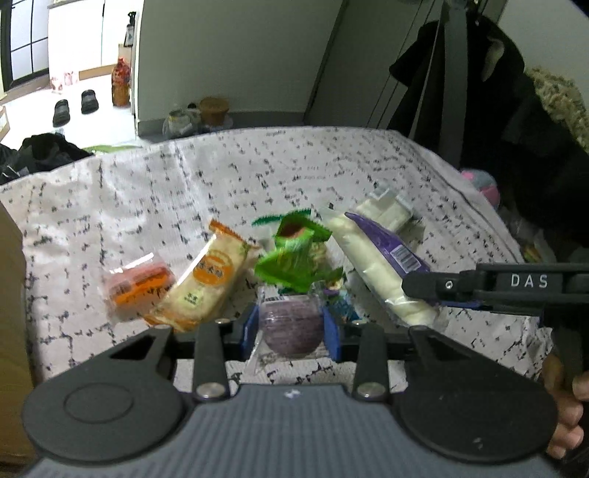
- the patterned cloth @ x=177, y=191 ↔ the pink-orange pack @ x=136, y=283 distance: 12.6 cm
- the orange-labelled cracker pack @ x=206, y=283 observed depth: 19.1 cm
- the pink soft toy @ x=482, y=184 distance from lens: 38.5 cm
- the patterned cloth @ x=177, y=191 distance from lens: 27.1 cm
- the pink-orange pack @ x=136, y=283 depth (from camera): 17.9 cm
